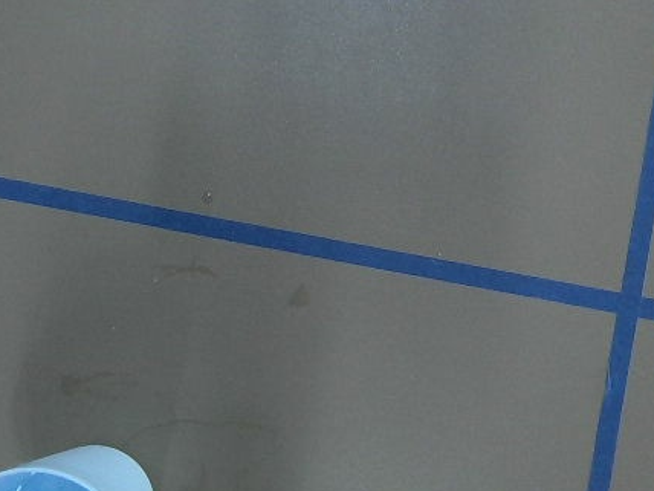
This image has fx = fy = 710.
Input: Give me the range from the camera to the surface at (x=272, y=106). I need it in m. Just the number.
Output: 0.342
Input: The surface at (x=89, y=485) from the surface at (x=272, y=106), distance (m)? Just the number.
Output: 0.189
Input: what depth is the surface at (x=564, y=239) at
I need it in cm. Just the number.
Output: 34.5
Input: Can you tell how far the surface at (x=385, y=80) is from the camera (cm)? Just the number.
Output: 34.4
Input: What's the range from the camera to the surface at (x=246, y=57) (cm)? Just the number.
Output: 34.2
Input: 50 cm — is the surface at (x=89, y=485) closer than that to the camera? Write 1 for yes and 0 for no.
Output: 1
